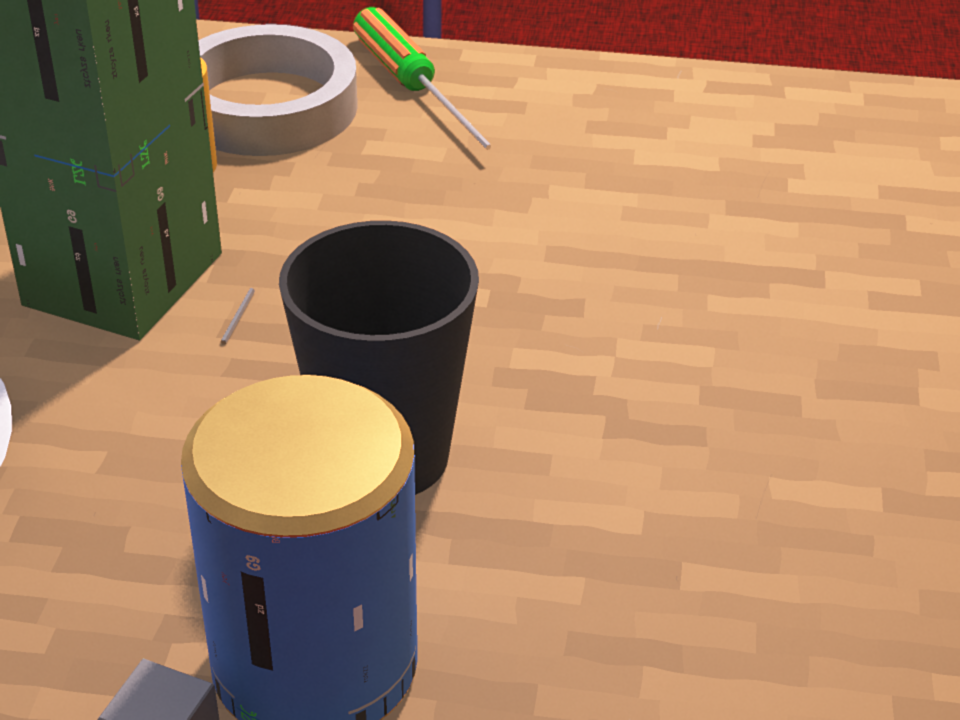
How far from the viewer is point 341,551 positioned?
489mm

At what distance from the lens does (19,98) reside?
65.4 cm

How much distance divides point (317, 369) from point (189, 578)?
0.095 meters

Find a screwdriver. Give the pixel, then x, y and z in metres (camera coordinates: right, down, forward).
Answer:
(403, 59), at (-0.042, -0.166, 0.880)

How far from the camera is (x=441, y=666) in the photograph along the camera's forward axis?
576mm

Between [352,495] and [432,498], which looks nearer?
[352,495]

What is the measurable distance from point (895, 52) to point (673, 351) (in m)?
2.095

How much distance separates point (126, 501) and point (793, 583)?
0.265 m

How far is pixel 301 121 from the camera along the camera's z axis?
0.830 m

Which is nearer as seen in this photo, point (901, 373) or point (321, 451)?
point (321, 451)

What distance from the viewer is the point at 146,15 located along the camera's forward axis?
65.0 cm

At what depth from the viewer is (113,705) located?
0.526m

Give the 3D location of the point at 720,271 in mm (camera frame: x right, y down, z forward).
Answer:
(115, -42, 764)

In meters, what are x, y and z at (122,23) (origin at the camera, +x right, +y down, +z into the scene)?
(-0.143, -0.134, 0.636)

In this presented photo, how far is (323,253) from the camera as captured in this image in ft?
2.051

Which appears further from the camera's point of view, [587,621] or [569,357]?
[569,357]

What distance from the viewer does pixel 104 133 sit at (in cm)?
64.7

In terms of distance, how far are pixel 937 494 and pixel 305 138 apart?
14.85 inches
